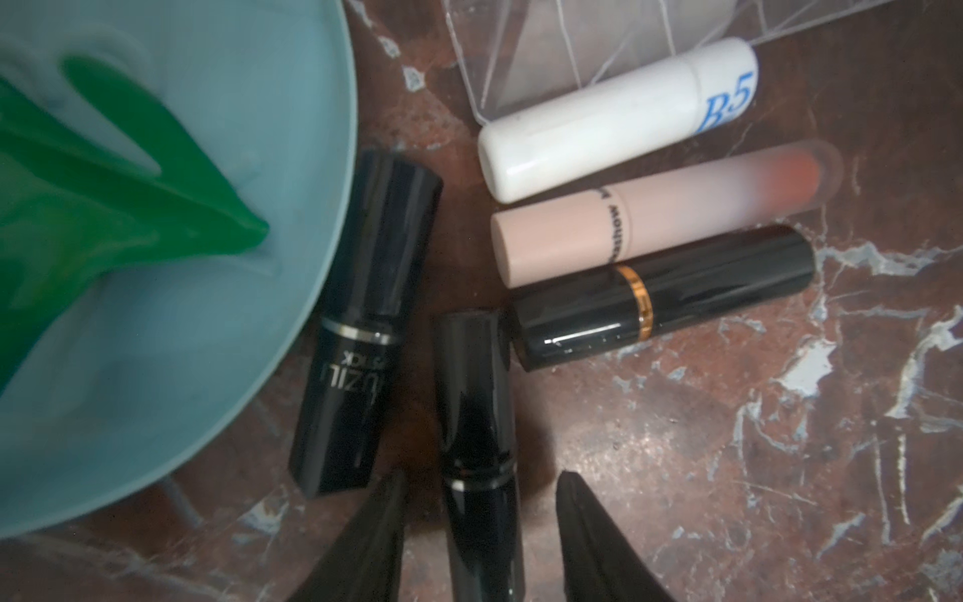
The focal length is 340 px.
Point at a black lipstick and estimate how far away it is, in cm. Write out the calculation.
Location: (396, 191)
Opposite edges: (321, 318), (402, 338)
Apparent size = sqrt((402 - 321)^2 + (338 - 318)^2) = 83 px
Actual size: about 1.8 cm
Depth = focal length * actual size / apparent size = 340 * 1.8 / 83 = 7.4 cm
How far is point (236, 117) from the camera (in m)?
0.083
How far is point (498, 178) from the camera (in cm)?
8.0
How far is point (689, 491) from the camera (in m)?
0.109
